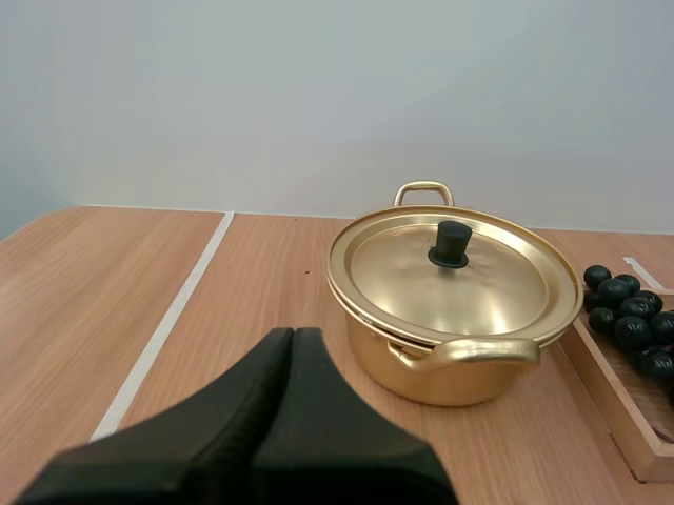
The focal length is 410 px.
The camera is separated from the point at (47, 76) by 0.42 metres.
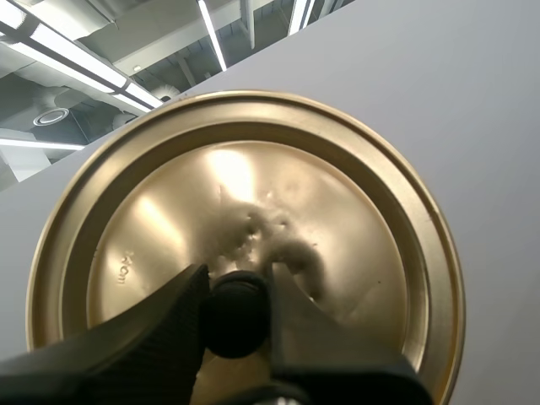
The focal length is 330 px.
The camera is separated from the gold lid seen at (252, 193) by 0.15 metres.
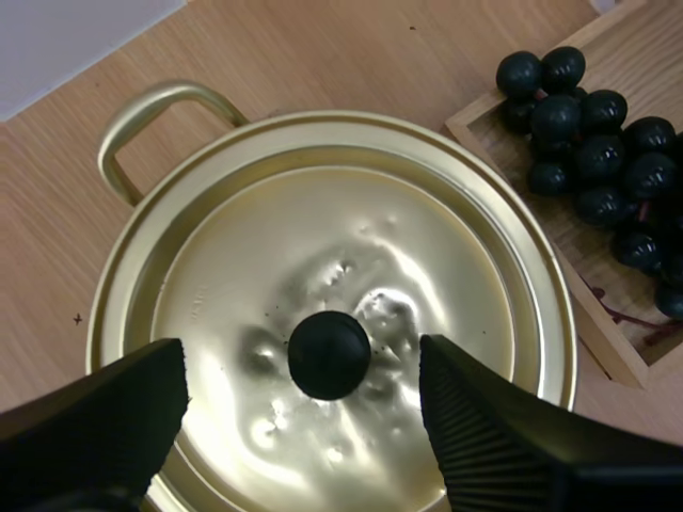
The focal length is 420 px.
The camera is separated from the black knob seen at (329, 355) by 0.12 metres.
